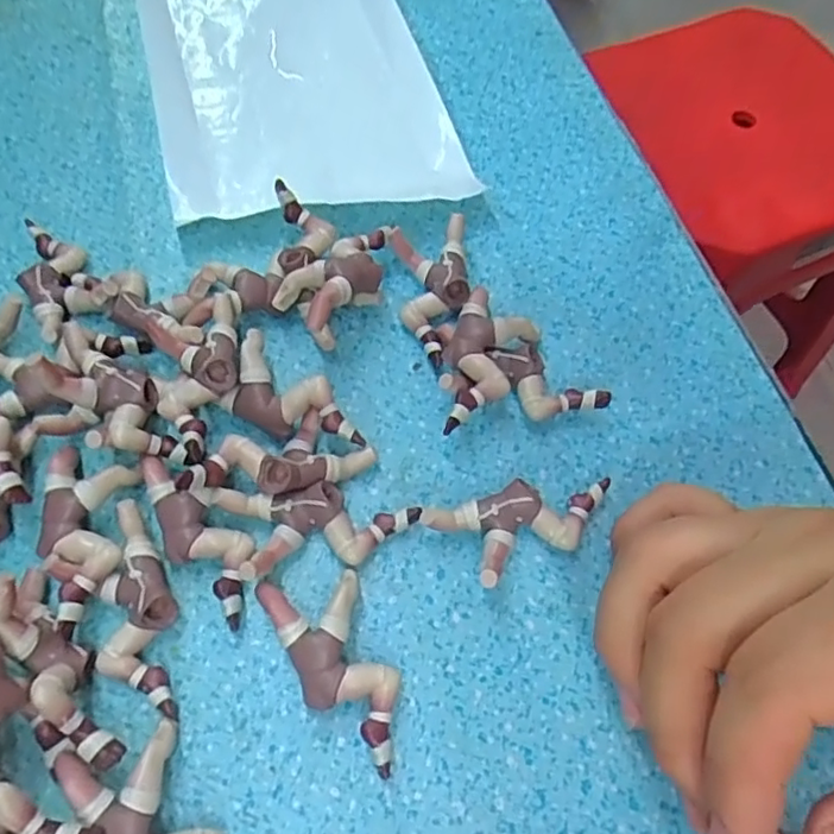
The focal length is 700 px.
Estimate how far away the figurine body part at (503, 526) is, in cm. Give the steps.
Edge pixels: (441, 531), (606, 478)
Real size ≈ 5.3 cm
Size in the image = sqrt((606 - 441)^2 + (531 - 478)^2) = 173 px
Depth = focal length * real size / size in the image = 700 * 5.3 / 173 = 21.4 cm
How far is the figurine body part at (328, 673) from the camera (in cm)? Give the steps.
Edge pixels: (262, 580), (389, 776)
Real size ≈ 6.4 cm
Size in the image = sqrt((389 - 262)^2 + (776 - 580)^2) = 234 px
Depth = focal length * real size / size in the image = 700 * 6.4 / 234 = 19.1 cm
